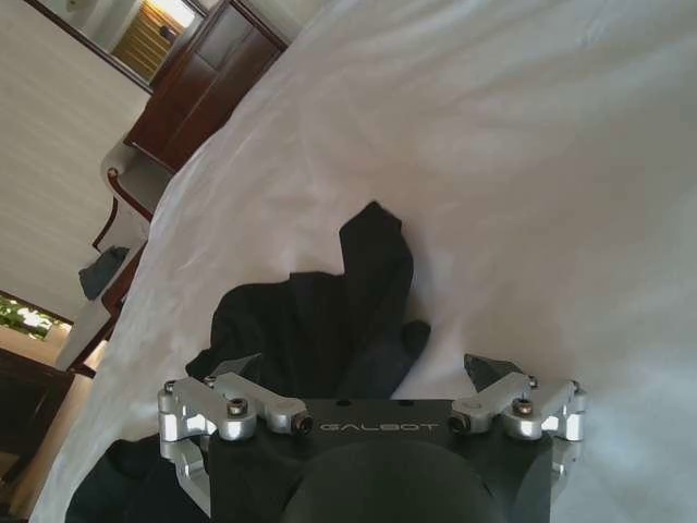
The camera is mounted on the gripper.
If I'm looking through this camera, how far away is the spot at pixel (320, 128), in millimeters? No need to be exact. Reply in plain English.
Around 560 mm.

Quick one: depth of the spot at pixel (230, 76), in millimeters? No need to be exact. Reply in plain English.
It's 2633 mm away.

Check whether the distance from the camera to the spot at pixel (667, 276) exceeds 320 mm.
No.

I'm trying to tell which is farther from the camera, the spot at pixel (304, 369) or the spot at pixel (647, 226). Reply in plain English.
That would be the spot at pixel (304, 369).

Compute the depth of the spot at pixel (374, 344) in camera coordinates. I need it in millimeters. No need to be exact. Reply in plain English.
The depth is 243 mm.

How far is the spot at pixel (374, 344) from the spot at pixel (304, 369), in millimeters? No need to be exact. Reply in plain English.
The distance is about 83 mm.

